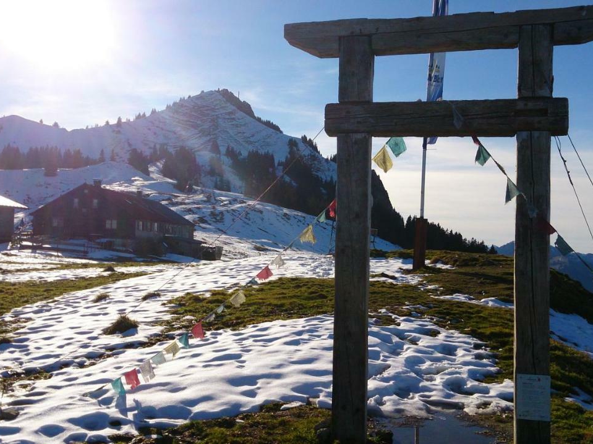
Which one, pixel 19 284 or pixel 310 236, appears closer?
pixel 310 236

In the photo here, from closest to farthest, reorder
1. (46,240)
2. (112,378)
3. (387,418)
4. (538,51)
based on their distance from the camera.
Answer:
(538,51), (387,418), (112,378), (46,240)

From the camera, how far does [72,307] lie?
15974mm

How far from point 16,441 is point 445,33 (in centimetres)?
723

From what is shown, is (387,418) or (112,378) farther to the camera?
(112,378)

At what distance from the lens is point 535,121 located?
216 inches

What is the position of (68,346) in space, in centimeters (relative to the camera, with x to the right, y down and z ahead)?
(-510, 279, 1126)

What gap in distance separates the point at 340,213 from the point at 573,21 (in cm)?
337

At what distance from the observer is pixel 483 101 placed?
571 cm

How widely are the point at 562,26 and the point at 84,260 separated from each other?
38.5 metres

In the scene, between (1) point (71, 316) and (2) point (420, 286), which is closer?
(1) point (71, 316)

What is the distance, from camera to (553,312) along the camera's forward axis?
1570 cm

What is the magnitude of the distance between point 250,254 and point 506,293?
45436 mm

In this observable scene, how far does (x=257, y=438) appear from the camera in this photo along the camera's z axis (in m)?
6.16

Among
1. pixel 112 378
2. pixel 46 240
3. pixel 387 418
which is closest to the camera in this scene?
pixel 387 418

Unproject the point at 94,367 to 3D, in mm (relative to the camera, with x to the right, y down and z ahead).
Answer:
(-3832, 2759, 9526)

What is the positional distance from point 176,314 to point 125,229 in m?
45.4

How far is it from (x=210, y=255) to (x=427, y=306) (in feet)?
128

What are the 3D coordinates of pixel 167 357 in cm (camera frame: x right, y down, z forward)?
(-255, 268, 988)

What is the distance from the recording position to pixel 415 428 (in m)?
6.52

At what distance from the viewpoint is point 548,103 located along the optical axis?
544 cm

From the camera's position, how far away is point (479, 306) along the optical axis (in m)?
15.3

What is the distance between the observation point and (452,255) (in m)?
28.3
